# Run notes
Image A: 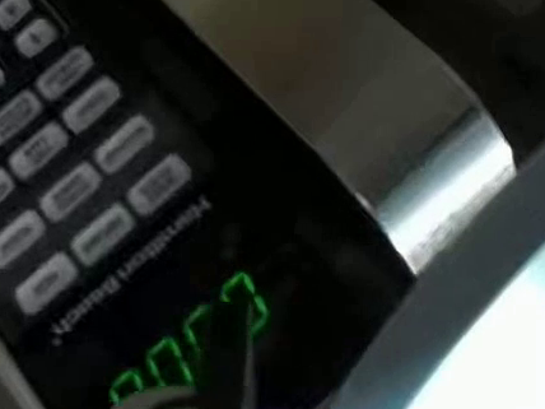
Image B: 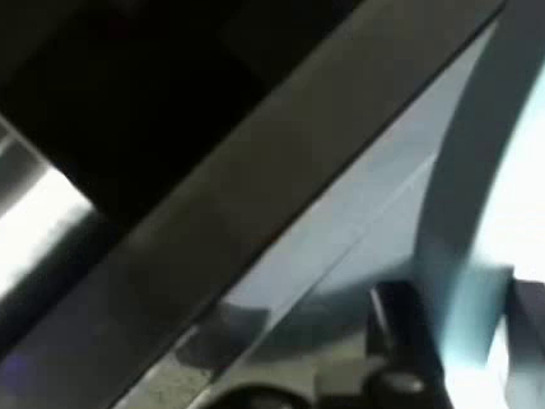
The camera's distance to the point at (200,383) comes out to 17 centimeters.
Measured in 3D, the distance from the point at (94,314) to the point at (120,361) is 1 centimeter.
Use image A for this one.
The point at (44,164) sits 25 centimeters from the camera.
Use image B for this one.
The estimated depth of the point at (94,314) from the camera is 17 centimeters.
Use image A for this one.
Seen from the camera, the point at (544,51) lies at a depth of 22 centimeters.
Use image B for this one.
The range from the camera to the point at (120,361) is 16 centimeters.
